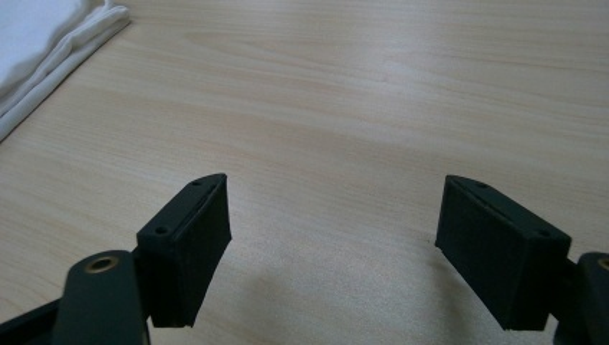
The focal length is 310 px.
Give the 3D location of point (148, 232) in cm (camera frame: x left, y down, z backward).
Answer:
(3.2, 1.2, -6.5)

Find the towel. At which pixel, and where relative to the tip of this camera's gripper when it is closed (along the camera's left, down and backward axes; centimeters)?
(43,43), offset (17.9, -9.1, -9.1)

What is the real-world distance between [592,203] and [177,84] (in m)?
0.207

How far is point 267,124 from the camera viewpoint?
158 mm

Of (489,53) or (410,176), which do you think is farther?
(489,53)

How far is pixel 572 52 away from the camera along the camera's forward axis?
6.36 inches

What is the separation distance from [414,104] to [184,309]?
13.4 centimetres

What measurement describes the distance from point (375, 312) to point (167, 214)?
72 mm

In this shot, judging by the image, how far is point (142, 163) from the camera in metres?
0.151

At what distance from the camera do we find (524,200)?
0.387 feet

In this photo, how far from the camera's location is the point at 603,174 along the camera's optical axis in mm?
120

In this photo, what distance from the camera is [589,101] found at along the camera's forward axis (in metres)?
0.141

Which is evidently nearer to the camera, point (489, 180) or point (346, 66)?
point (489, 180)

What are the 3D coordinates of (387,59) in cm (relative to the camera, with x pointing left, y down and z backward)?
(-4.7, -6.4, -17.7)

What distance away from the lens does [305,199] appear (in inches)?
5.10

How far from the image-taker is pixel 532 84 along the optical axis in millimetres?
152

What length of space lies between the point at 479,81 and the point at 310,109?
86 mm

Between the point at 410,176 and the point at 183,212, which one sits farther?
the point at 410,176
